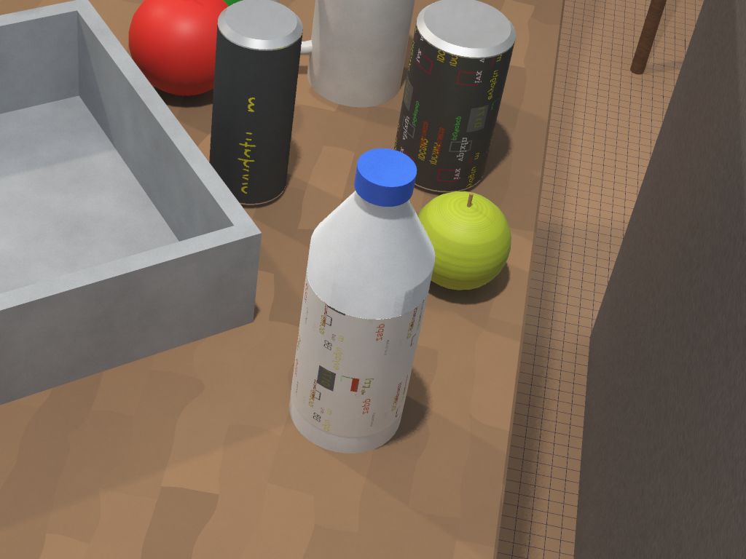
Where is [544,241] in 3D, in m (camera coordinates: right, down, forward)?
(0.293, -0.065, 2.393)

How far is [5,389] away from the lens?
0.788 meters

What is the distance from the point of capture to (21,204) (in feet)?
2.990

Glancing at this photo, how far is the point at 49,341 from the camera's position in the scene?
78.1 centimetres

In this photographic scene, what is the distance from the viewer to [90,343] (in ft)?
2.624

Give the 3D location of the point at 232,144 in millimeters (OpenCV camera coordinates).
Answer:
(-91, -87, 906)

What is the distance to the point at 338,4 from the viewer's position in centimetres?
98.4

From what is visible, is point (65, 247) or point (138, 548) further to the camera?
point (65, 247)

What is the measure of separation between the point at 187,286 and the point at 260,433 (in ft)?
0.312

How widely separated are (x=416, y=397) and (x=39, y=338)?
0.732 ft

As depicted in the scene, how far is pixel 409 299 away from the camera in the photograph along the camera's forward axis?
72.5 cm

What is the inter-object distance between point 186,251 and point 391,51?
0.289m

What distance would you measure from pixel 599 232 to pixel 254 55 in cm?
164.2

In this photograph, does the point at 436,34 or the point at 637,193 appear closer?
the point at 436,34

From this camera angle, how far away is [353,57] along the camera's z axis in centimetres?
100.7

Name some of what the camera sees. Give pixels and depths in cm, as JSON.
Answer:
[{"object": "bottle", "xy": [362, 310], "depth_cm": 72.1}]

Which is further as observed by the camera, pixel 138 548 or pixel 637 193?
pixel 637 193

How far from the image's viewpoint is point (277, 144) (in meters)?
0.910
